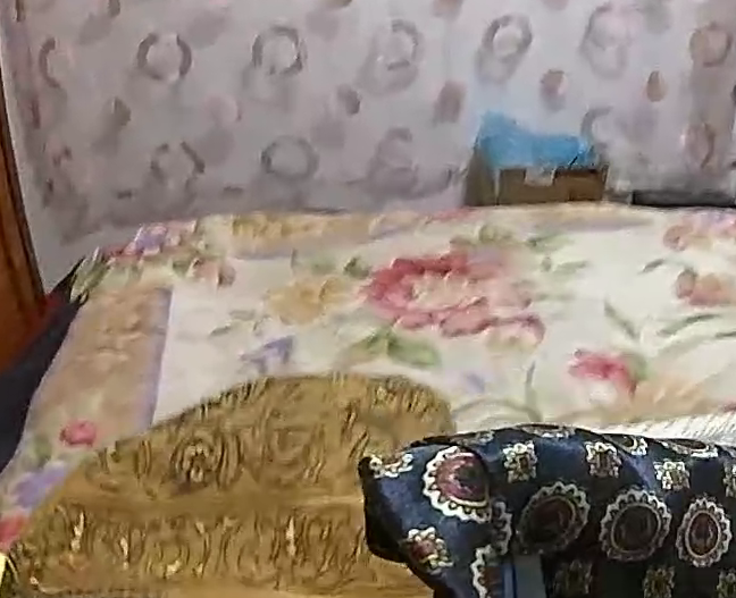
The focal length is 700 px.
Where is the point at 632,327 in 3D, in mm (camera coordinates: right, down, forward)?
(391, 37, 986)

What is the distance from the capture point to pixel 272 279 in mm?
1161

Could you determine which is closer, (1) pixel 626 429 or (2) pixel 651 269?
(1) pixel 626 429

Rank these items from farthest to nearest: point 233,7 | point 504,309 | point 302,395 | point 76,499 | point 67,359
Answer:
point 233,7, point 504,309, point 67,359, point 302,395, point 76,499

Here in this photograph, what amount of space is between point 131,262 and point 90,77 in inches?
36.39

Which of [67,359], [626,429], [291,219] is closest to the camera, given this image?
[626,429]

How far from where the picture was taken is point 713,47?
1.835m

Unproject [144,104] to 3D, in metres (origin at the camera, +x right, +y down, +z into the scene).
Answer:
(-0.643, -0.556, 1.860)

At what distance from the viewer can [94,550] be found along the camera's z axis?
0.227 m

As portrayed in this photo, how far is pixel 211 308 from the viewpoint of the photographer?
3.504 ft

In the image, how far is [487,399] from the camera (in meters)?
0.835

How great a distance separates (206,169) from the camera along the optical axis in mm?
1956

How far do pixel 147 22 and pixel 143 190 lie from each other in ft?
1.600

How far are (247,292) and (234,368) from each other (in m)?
0.231

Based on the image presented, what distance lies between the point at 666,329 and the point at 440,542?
3.169 ft

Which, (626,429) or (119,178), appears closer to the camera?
(626,429)

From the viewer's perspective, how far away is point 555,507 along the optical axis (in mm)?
119

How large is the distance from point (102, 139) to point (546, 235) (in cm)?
130.8

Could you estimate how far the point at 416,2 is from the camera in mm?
1806

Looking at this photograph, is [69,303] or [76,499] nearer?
[76,499]

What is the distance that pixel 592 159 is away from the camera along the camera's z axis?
6.202ft

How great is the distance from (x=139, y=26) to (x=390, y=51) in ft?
2.310

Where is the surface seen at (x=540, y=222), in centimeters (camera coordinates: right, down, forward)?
(33.6, -15.5, 135.2)
